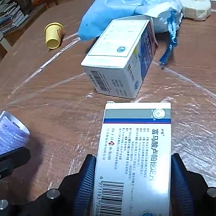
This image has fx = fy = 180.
Range to the point at (15,60)? Roughly is fine.
Answer:
33 centimeters
Depth comparison between the point at (142,109) and the point at (170,66): which is farther?
Answer:
the point at (170,66)
Is the point at (157,169) nearer the camera than the point at (5,34) is? Reply YES or NO.
Answer:
YES
Is the point at (93,100) less than 40 centimeters out from the lens? Reply YES or NO.
Answer:
YES
Taking depth into account, what's the distance between the point at (136,134) and the point at (142,109)? Roughly is fine.
Answer:
2 centimeters
does the point at (136,134) exceed 8.6 centimeters in distance from the camera
Reply YES or NO.
Answer:
YES
The point at (5,34) is how far from the point at (93,100)? Roughly is fine.
Answer:
198 centimeters
Find the real distance, not the image one, between the point at (157,169) and the point at (170,66). Roughly is fine.
Answer:
12 centimeters
